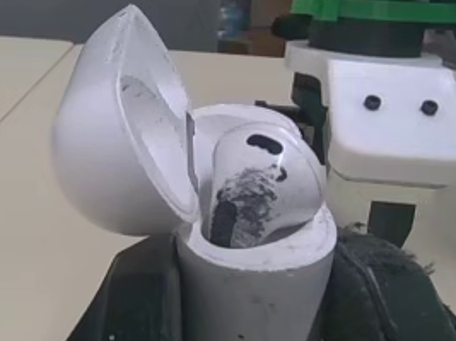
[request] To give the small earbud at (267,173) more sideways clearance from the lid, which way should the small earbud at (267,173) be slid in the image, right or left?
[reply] right
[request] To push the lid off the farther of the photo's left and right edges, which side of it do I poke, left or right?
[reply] left
